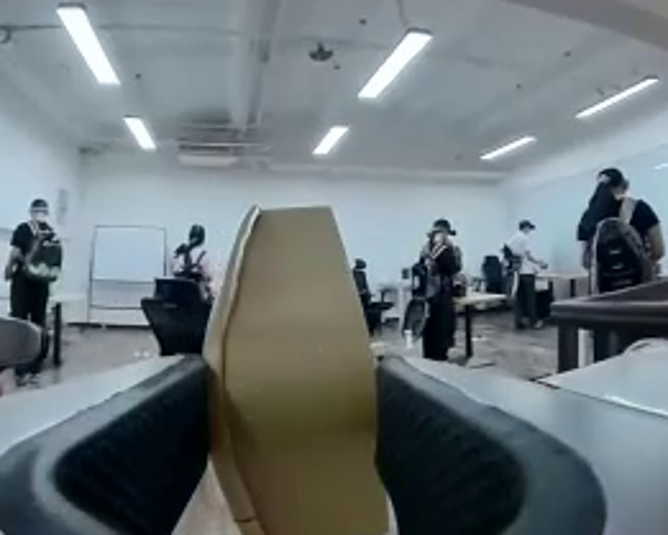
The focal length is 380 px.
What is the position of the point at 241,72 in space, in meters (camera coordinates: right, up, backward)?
(-1.097, 2.296, -4.132)

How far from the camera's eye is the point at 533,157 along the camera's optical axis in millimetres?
6243

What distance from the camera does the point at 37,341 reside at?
19.3cm

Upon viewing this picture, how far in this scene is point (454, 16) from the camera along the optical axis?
3.49m

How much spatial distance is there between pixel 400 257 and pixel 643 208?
465.1cm

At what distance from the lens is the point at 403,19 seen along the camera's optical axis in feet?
11.33

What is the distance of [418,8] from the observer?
3355 mm

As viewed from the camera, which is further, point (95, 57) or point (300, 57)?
point (300, 57)

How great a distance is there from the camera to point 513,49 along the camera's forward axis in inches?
164.91

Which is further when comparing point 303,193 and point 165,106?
point 303,193

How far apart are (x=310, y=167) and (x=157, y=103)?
268.4 centimetres

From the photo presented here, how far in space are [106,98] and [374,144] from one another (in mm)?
4349

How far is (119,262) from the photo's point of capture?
5681 mm

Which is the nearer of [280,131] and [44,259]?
[44,259]

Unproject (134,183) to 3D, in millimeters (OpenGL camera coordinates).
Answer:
(-3218, 1255, -5659)

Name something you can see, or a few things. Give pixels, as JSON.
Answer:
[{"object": "container", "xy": [298, 285]}]

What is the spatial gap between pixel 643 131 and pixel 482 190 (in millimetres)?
2958

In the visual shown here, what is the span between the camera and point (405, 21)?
351.4cm
